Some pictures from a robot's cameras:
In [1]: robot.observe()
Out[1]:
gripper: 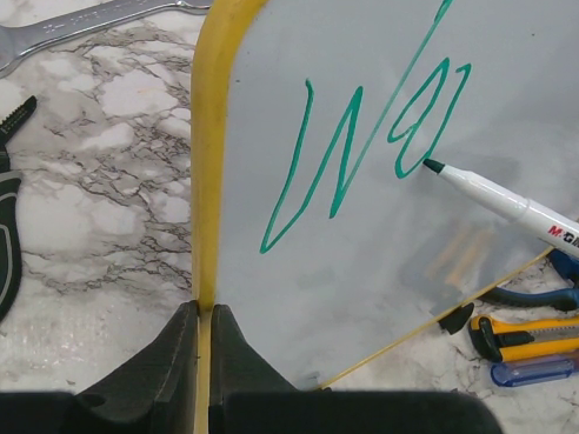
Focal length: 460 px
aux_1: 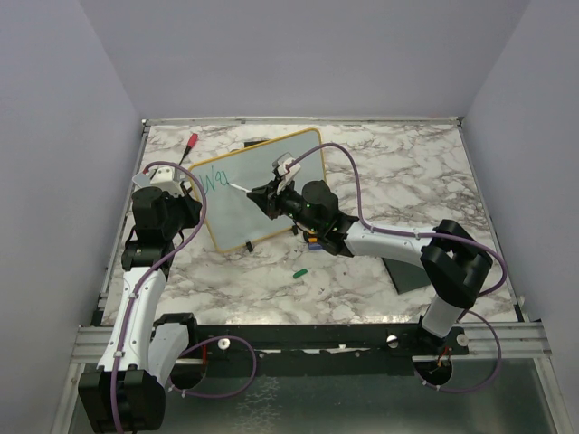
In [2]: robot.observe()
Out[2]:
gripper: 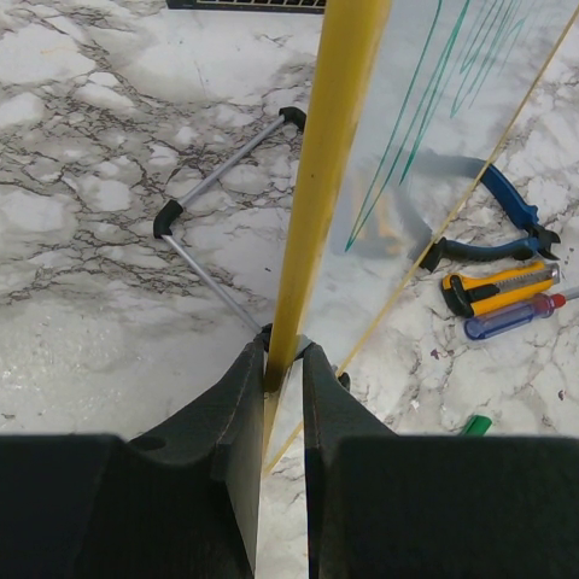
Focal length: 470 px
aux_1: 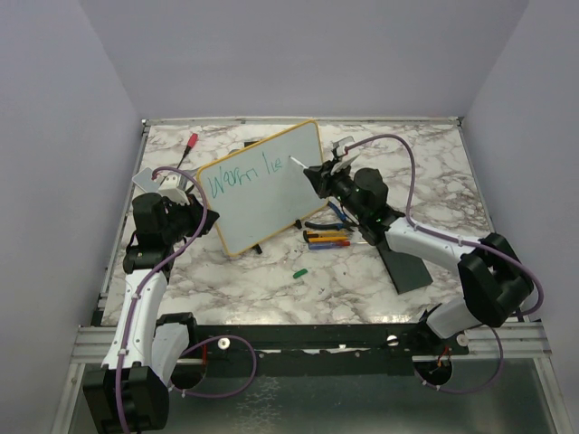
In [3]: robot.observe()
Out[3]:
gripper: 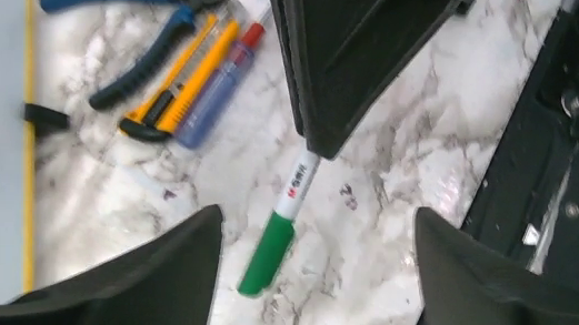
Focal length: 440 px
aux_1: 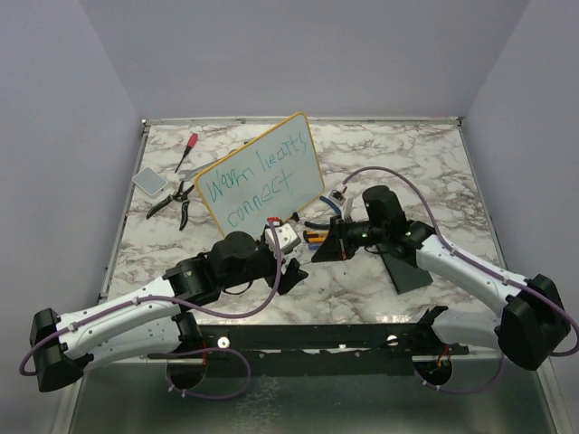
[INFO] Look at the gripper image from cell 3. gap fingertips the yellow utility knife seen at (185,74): 24.5 centimeters
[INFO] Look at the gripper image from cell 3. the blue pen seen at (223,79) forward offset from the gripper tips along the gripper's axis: 19.1 centimeters
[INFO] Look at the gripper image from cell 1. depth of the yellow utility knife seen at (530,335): 37.7 centimeters
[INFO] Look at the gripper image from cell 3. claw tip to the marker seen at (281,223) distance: 4.6 centimeters
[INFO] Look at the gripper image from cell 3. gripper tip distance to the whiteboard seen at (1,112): 27.1 centimeters
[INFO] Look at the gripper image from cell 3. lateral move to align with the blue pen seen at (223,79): 8.4 centimeters to the left
